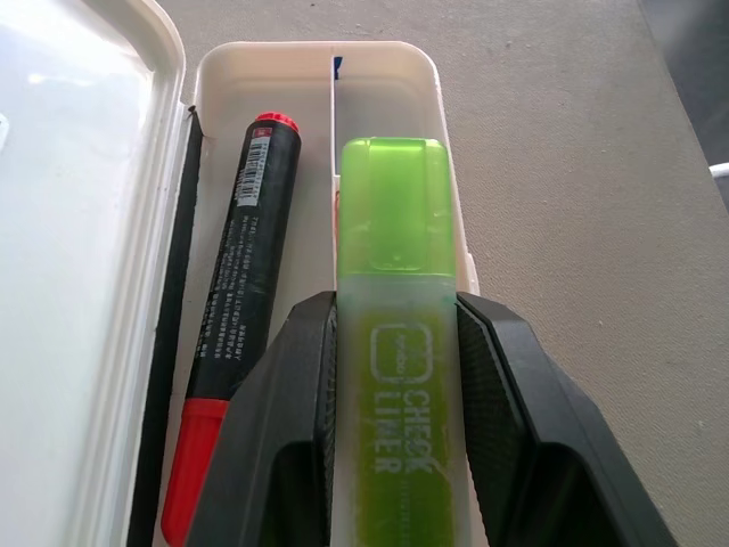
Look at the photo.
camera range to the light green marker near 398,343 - 3 inches.
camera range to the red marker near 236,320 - 5 inches.
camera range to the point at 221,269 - 5 inches.
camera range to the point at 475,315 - 3 inches.
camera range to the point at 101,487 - 4 inches.
